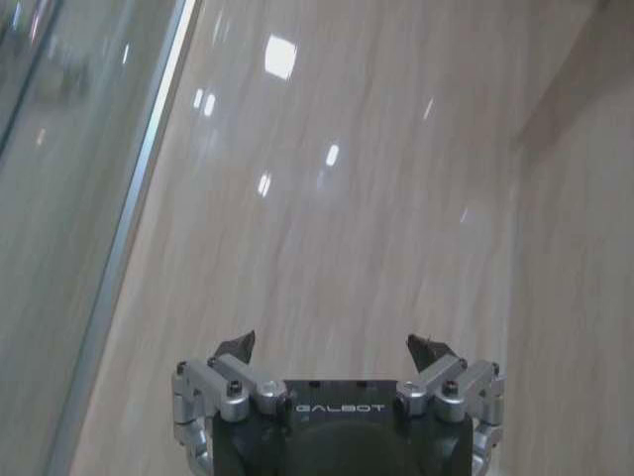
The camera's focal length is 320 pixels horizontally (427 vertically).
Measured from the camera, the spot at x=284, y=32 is 62.5 cm away.
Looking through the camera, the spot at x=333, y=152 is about 59.7 cm away.
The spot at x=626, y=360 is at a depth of 47.1 cm.
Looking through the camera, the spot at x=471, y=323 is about 59.7 cm away.
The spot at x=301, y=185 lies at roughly 57.6 cm from the camera.
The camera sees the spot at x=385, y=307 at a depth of 56.9 cm.
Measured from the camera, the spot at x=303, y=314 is 54.0 cm away.
